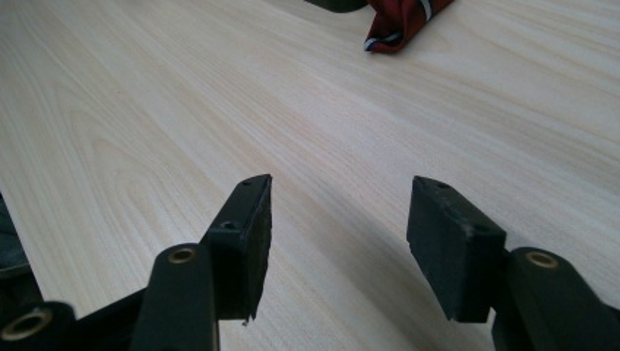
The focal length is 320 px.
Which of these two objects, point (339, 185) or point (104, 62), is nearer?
point (339, 185)

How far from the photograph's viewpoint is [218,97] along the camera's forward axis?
194 millimetres

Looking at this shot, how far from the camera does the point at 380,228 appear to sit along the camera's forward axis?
0.137m

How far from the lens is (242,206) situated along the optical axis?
3.18 inches

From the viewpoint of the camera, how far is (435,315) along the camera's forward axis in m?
0.119

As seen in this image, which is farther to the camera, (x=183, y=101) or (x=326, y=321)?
(x=183, y=101)

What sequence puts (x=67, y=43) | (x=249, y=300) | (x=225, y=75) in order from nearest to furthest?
(x=249, y=300), (x=225, y=75), (x=67, y=43)

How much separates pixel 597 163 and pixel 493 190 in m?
0.039

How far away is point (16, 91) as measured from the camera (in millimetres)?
260

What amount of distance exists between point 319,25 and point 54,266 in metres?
0.208

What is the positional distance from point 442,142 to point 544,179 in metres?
0.042

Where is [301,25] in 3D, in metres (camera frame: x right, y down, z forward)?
(-0.005, -0.094, 0.199)

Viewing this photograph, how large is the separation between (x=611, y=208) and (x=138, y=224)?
0.213 meters

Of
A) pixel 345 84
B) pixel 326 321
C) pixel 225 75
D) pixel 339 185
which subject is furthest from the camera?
pixel 225 75

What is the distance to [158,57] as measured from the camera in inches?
8.89

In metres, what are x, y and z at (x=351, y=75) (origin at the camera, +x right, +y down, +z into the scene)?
(0.023, -0.054, 0.173)

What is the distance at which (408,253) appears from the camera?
0.130 metres

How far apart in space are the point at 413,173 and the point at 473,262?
77 mm

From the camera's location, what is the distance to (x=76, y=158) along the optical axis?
0.683ft

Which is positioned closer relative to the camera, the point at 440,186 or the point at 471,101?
the point at 440,186

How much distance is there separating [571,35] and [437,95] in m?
0.066

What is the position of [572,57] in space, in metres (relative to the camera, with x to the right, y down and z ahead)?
(0.119, -0.053, 0.143)

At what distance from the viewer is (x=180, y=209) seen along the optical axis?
16.9 cm
